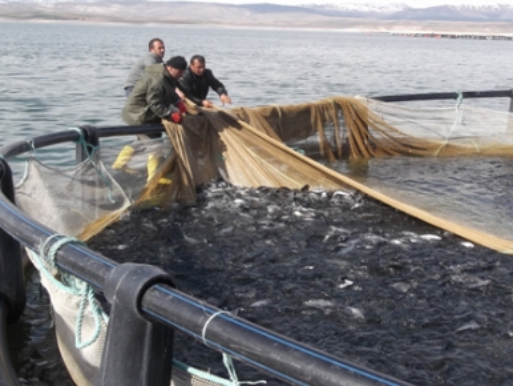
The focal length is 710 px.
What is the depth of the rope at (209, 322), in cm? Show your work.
Edge pixels: (227, 311), (204, 345)
Physical span ~ 13.4 cm
Span in the image = sqrt((227 - 204)**2 + (345 - 311)**2) = 41 px
Depth = focal length * physical span / span in the image = 710 * 13.4 / 41 = 232.0 cm
